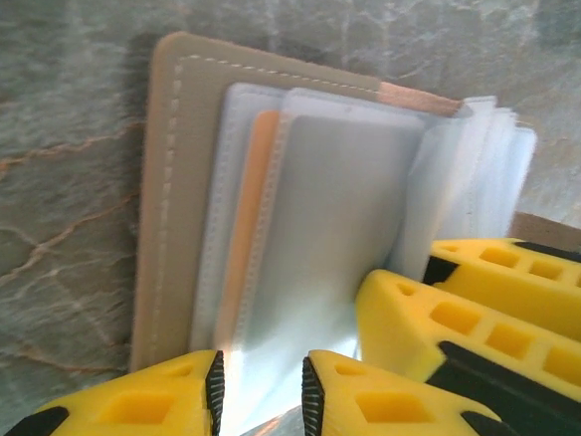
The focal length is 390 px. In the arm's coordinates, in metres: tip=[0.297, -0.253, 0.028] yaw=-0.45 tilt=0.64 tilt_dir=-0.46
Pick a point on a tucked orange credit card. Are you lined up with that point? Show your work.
Tucked orange credit card: at (255, 202)
Going straight down, the gripper lands at: (242, 346)
Offset right in the picture ~ 0.005 m
Offset up in the picture ~ 0.039 m
Picture right, in the arm's axes = (cos(yaw), sin(yaw)) = (cos(-0.45), sin(-0.45)) = (0.900, -0.435)
Picture up, in the arm's axes = (-sin(yaw), cos(yaw)) = (0.435, 0.900)
Move = offset right * picture right + offset up * picture up = 0.005 * (0.900, -0.435) + 0.039 * (0.435, 0.900) = (0.021, 0.033) m
New position = tip + move = (0.297, -0.253) + (0.021, 0.033) = (0.318, -0.220) m
Length of the move = sqrt(0.021**2 + 0.033**2) = 0.039 m
Lined up (within 0.02 m)? 0.039 >= 0.02, so no
